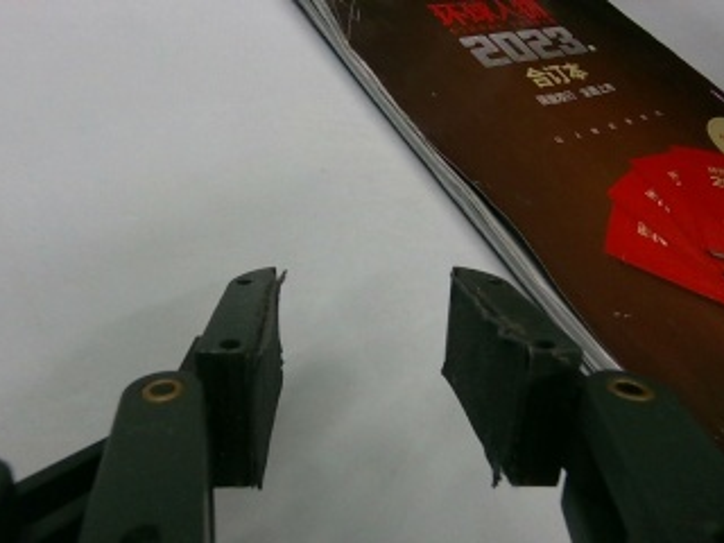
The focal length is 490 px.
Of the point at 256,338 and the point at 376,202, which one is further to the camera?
the point at 376,202

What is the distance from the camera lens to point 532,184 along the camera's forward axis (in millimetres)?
192

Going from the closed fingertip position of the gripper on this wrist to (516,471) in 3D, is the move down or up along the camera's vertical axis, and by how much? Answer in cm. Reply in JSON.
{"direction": "down", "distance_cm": 2.3}

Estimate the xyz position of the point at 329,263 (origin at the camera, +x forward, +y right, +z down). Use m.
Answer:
(0.151, -0.010, -0.002)

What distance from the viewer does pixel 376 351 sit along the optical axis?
0.456 ft

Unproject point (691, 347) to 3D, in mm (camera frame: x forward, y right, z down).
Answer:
(168, 107, 25)

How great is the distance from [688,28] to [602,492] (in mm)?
387

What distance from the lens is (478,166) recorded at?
0.620 feet

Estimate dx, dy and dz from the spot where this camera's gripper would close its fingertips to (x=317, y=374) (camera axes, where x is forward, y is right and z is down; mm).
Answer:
(16, -13, 20)

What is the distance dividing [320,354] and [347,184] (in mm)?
66

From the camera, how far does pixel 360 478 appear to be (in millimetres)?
118

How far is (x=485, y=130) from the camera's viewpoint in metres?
0.20

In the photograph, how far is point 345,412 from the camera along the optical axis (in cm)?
12.7

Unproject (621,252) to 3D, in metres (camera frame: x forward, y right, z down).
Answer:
(0.185, 0.093, -0.007)

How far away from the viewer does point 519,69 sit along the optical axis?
238 mm

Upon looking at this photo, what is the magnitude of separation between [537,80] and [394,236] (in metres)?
0.13

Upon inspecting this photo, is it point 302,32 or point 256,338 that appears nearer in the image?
point 256,338

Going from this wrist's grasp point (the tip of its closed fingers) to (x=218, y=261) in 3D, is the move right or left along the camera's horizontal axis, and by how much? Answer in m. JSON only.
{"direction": "left", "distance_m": 0.043}

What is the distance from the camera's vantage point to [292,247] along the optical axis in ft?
0.49

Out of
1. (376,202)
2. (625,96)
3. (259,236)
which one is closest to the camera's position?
(259,236)

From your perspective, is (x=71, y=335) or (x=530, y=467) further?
(x=71, y=335)

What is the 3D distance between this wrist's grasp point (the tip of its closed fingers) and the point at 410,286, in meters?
0.04

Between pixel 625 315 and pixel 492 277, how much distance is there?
92 millimetres

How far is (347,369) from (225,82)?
0.12 meters

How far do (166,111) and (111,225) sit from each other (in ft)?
0.17

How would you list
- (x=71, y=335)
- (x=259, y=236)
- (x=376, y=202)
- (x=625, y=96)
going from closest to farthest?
1. (x=71, y=335)
2. (x=259, y=236)
3. (x=376, y=202)
4. (x=625, y=96)

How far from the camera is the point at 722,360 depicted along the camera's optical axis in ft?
0.55
